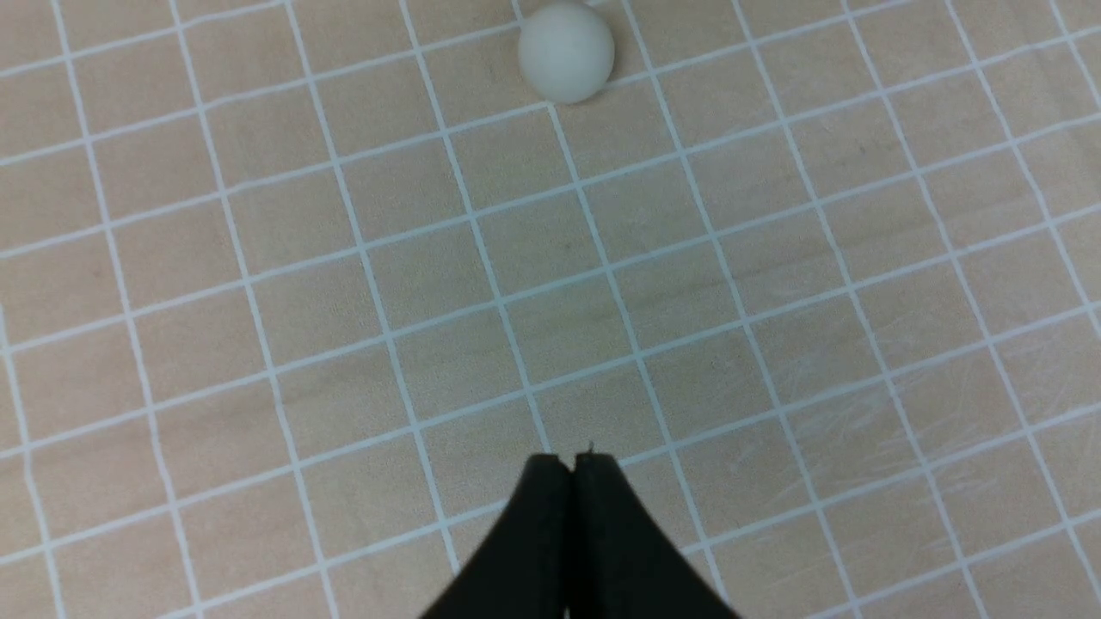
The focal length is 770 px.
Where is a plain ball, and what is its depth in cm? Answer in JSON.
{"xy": [568, 44], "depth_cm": 30.8}
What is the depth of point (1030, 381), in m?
0.326
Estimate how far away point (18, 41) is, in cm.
33.2
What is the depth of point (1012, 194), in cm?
34.2
